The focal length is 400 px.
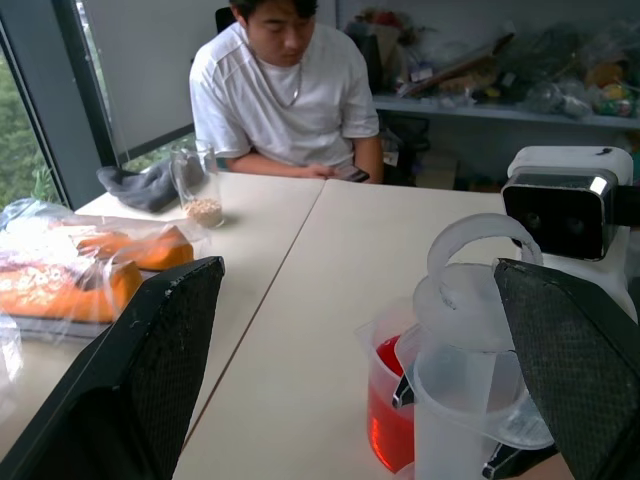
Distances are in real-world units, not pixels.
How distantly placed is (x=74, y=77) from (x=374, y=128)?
725 mm

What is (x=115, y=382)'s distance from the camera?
56 mm

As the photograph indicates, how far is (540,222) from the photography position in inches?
6.61

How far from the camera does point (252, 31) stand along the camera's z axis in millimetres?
873

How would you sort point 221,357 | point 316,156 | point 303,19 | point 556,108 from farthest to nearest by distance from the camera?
point 556,108 → point 316,156 → point 303,19 → point 221,357

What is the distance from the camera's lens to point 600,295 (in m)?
0.072

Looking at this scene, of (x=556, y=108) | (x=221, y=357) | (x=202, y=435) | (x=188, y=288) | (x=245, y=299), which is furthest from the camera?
(x=556, y=108)

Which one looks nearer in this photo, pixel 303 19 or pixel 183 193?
pixel 183 193

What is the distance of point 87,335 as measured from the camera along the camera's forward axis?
1.239 ft

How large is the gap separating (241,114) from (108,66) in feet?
1.011

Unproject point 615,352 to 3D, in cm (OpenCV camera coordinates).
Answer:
(4.6, 1.7, 6.0)

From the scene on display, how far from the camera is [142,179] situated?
2.179 ft

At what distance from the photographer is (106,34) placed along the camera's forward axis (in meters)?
0.834

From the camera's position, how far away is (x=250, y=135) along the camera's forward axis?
1.029 meters

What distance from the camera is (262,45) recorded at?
0.897m

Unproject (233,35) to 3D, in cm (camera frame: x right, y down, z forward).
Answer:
(-20.5, -49.0, 92.3)

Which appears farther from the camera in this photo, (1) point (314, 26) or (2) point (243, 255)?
(1) point (314, 26)

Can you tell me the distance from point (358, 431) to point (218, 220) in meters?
0.388

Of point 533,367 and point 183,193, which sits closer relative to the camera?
point 533,367

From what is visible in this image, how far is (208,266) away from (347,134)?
1.063 meters

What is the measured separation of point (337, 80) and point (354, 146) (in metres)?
0.196

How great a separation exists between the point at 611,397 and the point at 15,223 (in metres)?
0.558

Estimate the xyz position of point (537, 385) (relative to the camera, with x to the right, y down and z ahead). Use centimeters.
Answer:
(4.5, 3.0, 8.1)
